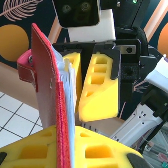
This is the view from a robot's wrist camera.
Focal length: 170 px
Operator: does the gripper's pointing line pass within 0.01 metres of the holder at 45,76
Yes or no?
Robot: no
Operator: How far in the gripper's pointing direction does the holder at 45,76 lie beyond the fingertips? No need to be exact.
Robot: Roughly 3 centimetres.
